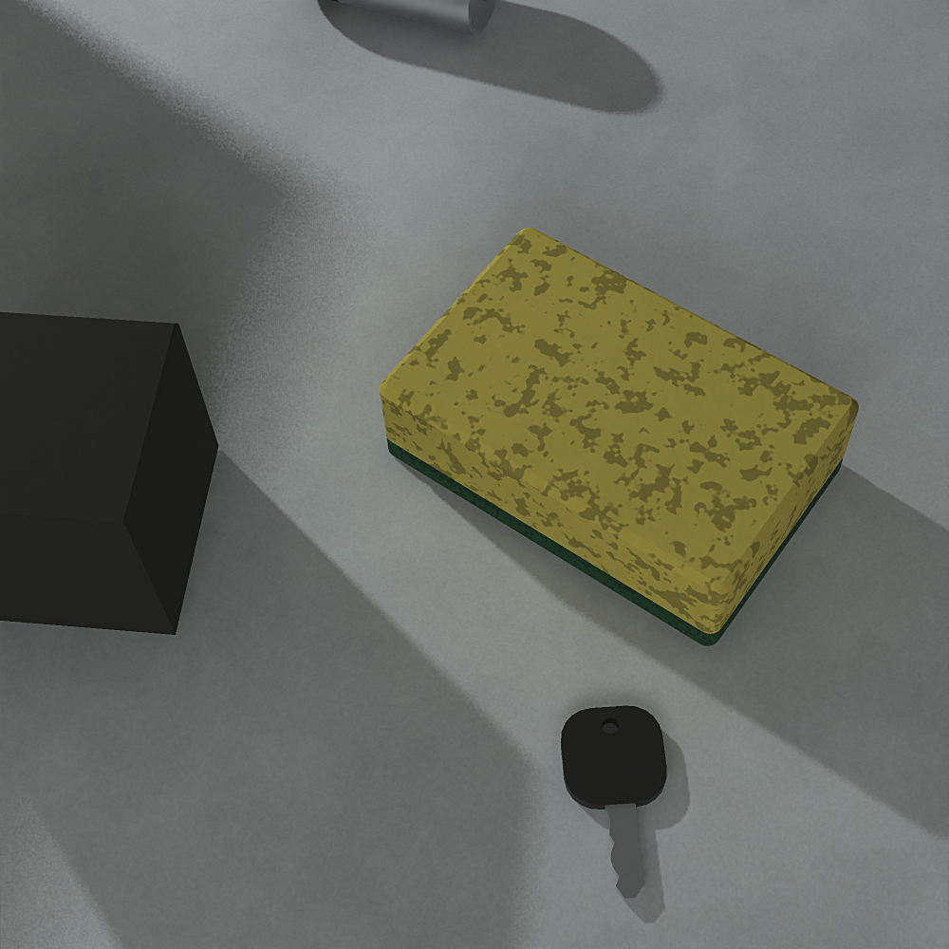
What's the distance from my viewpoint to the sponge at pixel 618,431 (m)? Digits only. 0.379
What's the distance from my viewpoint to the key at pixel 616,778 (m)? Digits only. 0.361
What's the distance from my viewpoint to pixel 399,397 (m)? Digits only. 0.387
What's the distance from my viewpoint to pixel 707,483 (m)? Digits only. 0.370
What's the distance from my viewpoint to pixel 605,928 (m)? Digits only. 0.346
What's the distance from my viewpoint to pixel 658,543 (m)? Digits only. 0.362
